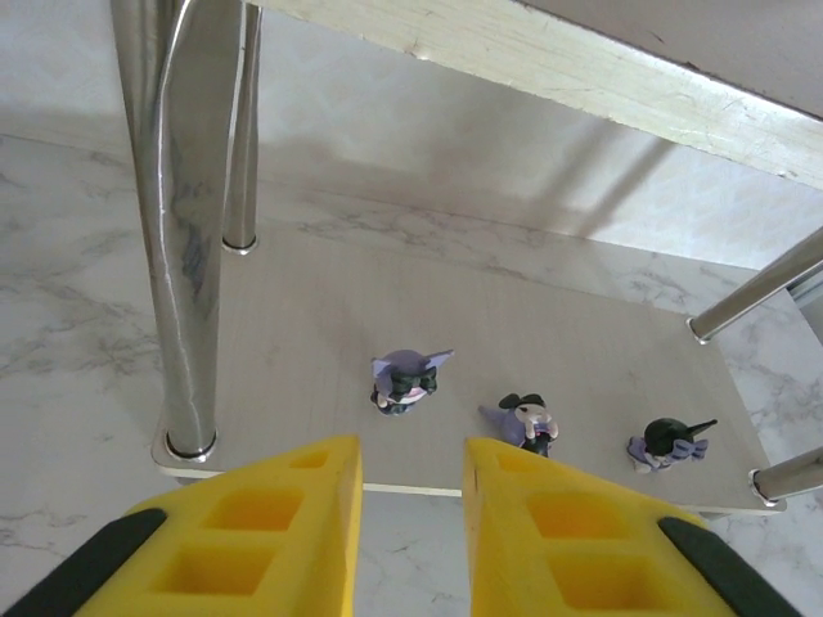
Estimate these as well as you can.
### Where do I need to move, side to side and up and down, to be pointing at the silver shelf leg near <178, 45>?
left 47mm, up 69mm

### In which direction and by how much should the end effector translate sideways to align with the purple-and-white figurine near <666, 444>?
right 182mm

### Approach-axis distance from fingertips to the purple figurine near <404, 373>, please.
179mm

### how far do the fingers have to go forward to get to the purple-and-white figurine near <666, 444>
202mm

### how much to nudge the hand left or right for the purple figurine near <404, 373>
left 8mm

